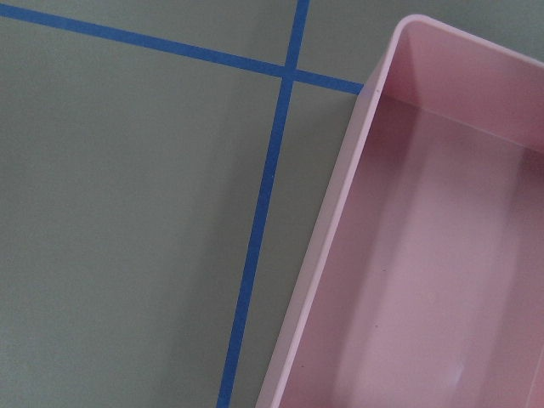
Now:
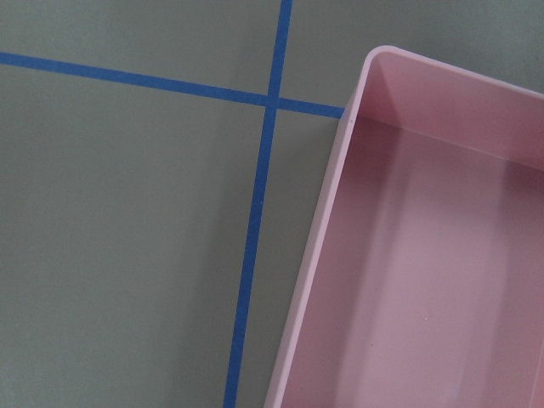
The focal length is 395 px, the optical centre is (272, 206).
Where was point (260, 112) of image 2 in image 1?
[276, 83]
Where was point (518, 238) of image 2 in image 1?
[532, 227]
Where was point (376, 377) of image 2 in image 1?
[380, 360]
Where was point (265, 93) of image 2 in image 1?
[282, 64]
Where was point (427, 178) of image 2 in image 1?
[443, 161]
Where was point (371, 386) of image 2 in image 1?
[375, 368]
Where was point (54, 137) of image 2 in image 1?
[61, 97]
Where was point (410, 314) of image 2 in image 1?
[417, 298]
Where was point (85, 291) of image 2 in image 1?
[87, 258]
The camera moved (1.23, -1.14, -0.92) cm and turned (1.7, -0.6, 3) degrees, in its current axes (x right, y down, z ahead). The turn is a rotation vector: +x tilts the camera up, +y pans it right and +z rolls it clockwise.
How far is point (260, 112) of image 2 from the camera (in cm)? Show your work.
Same point in image 1: (276, 83)
Lens distortion: small
With the camera's turn undone = (276, 83) rotated by (-1.7, 0.6, -3) degrees = (274, 96)
Disparity in y = 96 − 112 = -16 px
Pixels from centre = 96 − 206 = -110 px
Depth = (focal length × move down − pixels from centre × move ahead) / disparity = (395 × (-1.14) − (-110) × (-0.92)) / (-16) = (-450.3 − 101.2) / (-16) = -551.5 / (-16) = 34.5 cm
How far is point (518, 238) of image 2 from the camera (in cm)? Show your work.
Same point in image 1: (532, 227)
Lens distortion: small
With the camera's turn undone = (532, 227) rotated by (-1.7, 0.6, -3) degrees = (539, 225)
Disparity in x = 539 − 518 = 21 px
Pixels from centre = 539 − 272 = 267 px
Depth = (focal length × move right − pixels from centre × move ahead) / disparity = (395 × 1.23 − 267 × (-0.92)) / 21 = (485.85 − (-245.64)) / 21 = 731.49 / 21 = 34.8 cm
